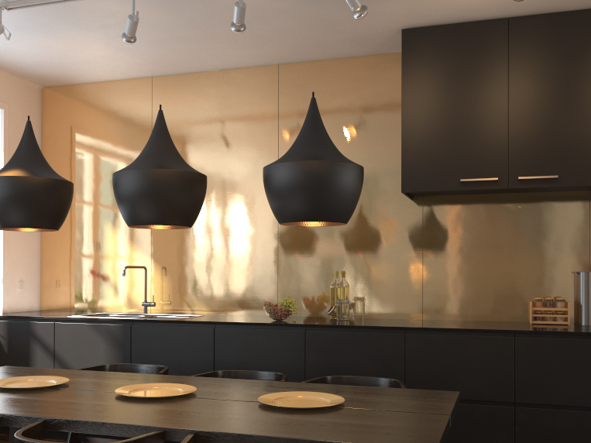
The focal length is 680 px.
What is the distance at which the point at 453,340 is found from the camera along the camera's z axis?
13.3 ft

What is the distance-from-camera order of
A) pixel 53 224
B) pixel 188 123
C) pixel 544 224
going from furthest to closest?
pixel 188 123, pixel 544 224, pixel 53 224

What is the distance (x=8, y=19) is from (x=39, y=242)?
2.06 m

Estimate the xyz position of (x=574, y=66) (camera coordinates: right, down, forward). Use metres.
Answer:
(1.66, -0.91, 4.19)

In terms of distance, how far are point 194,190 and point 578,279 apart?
107 inches

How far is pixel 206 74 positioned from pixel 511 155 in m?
2.45

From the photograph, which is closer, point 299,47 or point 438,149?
point 438,149

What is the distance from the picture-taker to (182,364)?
4548mm

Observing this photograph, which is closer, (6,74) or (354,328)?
(354,328)

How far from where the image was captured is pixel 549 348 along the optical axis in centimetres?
389

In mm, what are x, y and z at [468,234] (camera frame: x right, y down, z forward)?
(1188, 91, 4751)

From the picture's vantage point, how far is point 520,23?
4.30m

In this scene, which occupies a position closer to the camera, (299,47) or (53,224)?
(53,224)

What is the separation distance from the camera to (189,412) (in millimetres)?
2561

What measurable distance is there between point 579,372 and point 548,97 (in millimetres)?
1629

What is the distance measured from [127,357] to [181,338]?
1.44 ft

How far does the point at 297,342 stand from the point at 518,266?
1593mm

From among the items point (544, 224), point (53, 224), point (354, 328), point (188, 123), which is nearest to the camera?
point (53, 224)

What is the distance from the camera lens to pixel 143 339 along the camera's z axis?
465cm

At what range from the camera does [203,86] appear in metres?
5.43

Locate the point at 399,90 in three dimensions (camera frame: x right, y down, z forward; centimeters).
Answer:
(74, -93, 497)

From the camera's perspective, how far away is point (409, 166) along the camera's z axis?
4.43 metres

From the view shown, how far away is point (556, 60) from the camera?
4.22 m
